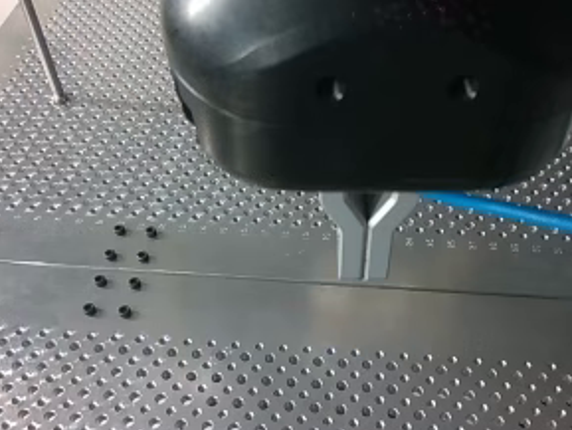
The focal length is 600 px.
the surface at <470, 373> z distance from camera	478 mm
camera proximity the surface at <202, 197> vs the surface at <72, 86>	the surface at <202, 197>
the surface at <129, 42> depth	805 mm
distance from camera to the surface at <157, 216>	599 mm
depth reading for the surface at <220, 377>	483 mm
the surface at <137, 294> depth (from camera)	536 mm
